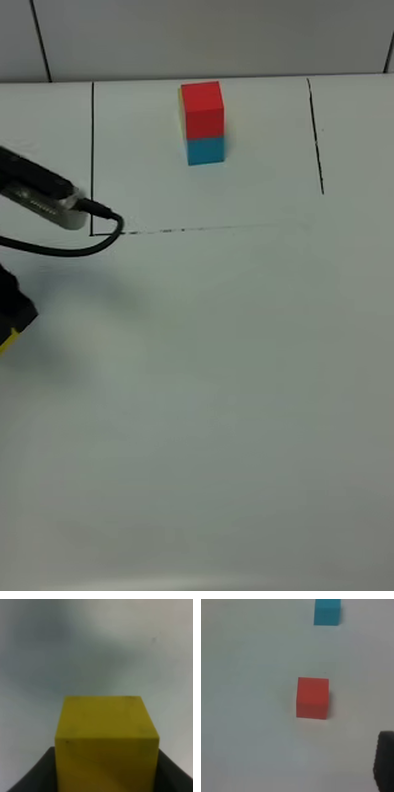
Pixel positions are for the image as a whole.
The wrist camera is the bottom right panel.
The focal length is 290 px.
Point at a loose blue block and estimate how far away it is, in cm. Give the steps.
Pixel: (327, 607)
Opposite edges: (315, 608), (340, 608)
Size in pixels = 340 - 315 = 25 px
Real size ~ 4.0 cm
Distance = focal length * real size / size in pixels = 290 * 4.0 / 25 = 46.4 cm
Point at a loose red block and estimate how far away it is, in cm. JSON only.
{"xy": [312, 698], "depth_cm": 37.0}
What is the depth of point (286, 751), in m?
0.371
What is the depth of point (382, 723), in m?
0.384
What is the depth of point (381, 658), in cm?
45.0
